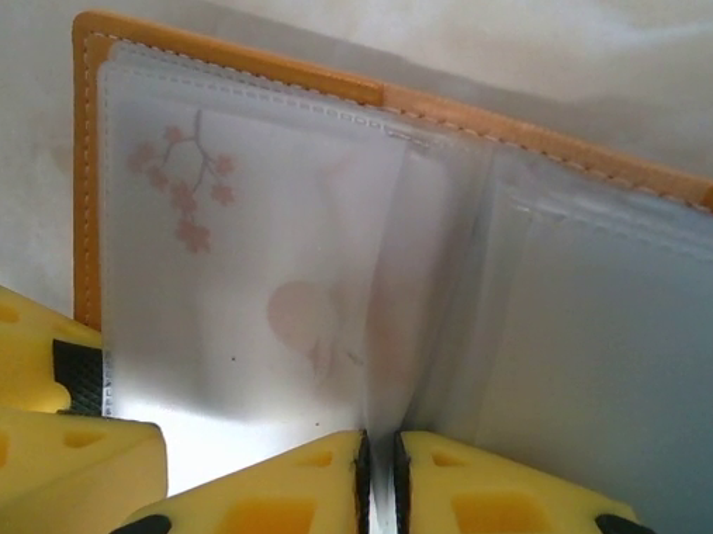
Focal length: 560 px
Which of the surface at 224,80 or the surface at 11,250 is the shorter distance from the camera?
The surface at 224,80
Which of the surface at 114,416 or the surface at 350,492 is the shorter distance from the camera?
The surface at 350,492
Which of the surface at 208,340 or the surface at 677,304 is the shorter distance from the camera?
The surface at 677,304
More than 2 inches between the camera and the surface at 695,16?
Yes
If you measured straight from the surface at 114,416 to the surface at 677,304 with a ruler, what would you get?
4 inches
